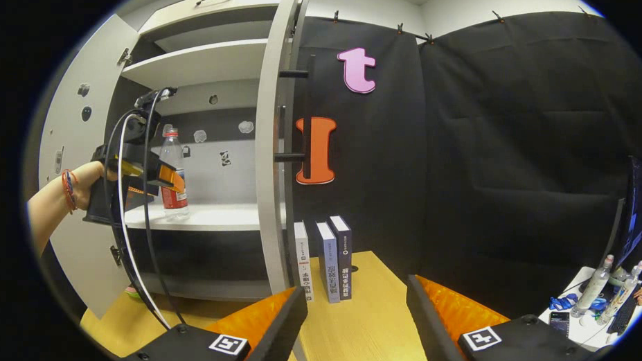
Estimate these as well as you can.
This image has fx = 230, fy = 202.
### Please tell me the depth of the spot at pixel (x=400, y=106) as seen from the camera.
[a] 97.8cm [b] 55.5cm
a

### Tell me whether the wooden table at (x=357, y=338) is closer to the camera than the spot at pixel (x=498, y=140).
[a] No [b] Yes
b

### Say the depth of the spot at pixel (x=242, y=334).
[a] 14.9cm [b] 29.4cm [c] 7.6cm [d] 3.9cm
c

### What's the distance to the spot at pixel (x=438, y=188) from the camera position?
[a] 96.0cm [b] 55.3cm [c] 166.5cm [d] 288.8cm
a

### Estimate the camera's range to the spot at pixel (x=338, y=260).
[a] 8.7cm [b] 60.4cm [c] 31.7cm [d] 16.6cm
b

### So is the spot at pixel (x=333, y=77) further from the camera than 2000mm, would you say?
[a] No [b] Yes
a

